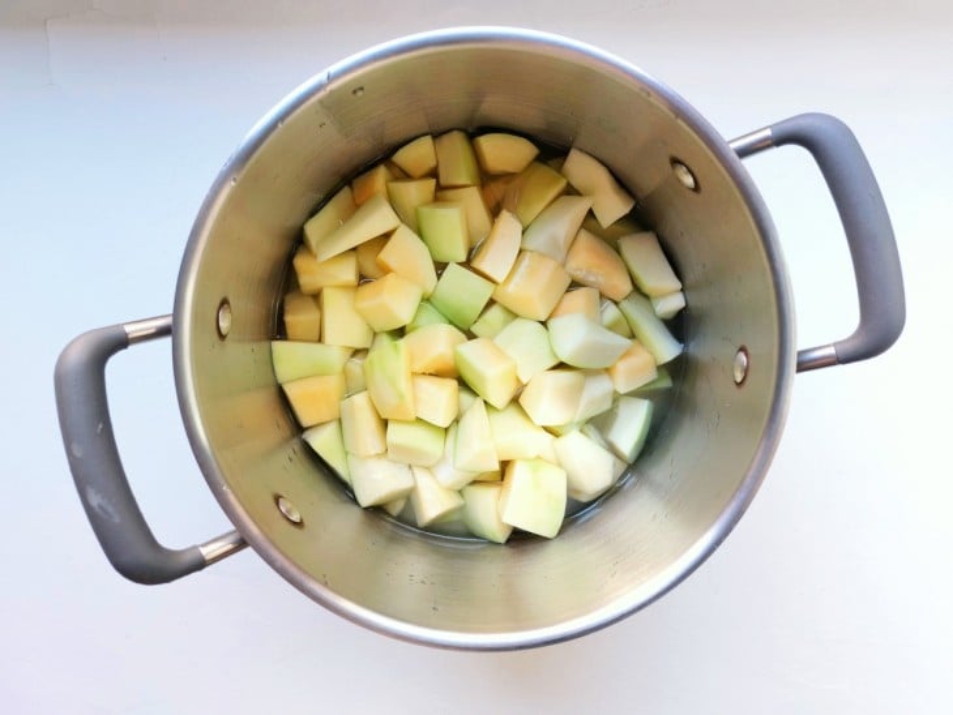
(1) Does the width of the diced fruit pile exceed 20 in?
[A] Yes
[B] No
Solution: B
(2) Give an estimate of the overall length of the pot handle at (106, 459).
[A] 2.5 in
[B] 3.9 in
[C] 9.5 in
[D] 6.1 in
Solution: B
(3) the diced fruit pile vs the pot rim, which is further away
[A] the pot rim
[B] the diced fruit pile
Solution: B
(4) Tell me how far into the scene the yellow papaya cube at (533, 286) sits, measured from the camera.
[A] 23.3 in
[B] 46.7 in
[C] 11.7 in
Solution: A
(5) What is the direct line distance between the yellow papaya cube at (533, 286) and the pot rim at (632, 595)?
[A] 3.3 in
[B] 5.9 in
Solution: B
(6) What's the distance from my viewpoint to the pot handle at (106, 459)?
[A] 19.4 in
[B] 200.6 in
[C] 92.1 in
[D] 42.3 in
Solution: A
